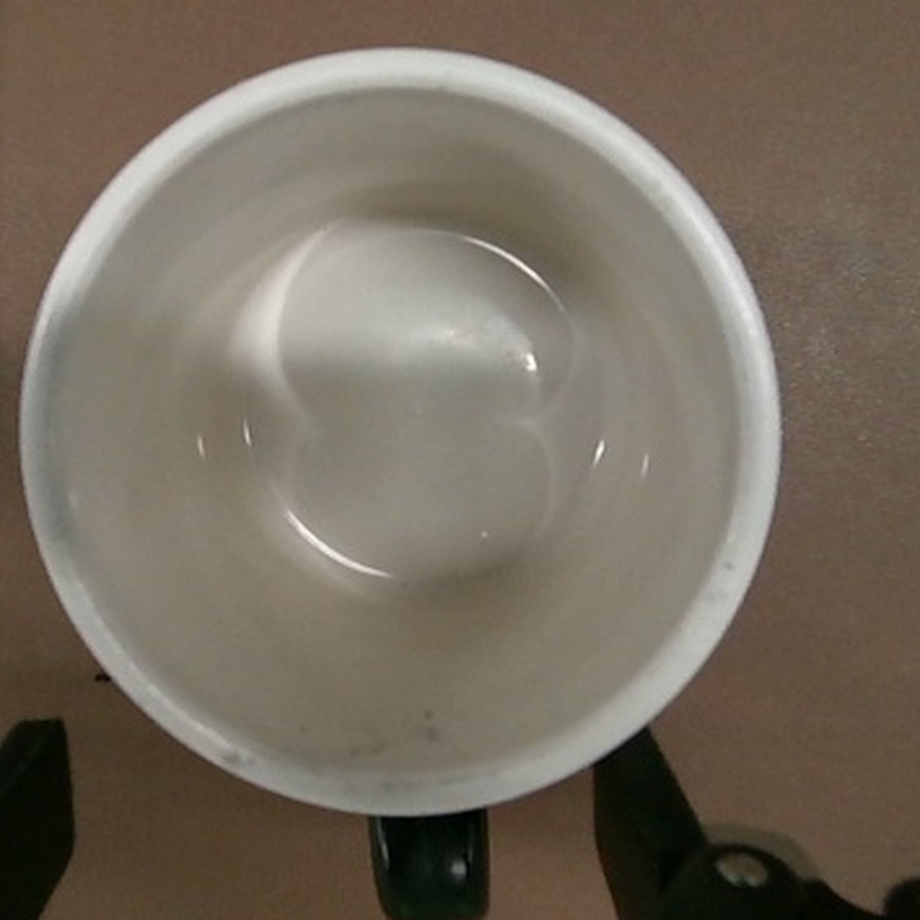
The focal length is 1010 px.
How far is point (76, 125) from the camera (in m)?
0.213
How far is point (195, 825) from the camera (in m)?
0.211
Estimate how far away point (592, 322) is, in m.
0.189
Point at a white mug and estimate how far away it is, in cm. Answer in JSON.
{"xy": [402, 431], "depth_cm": 20.1}
